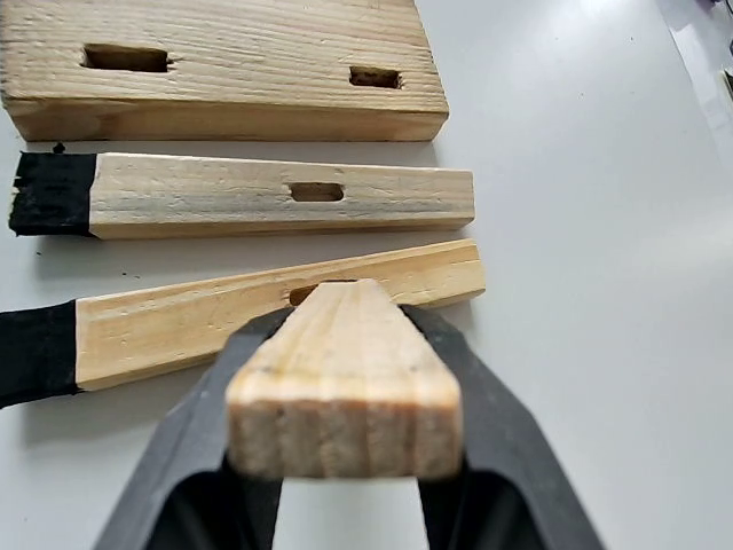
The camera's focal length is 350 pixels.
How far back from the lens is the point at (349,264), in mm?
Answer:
162 millimetres
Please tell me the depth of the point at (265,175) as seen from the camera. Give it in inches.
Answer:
6.1 inches
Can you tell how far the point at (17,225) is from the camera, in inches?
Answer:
5.0 inches
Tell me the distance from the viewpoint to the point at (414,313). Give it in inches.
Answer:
3.4 inches
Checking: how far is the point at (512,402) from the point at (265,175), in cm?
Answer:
13.6 centimetres
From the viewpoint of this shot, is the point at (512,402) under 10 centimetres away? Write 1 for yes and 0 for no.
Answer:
1
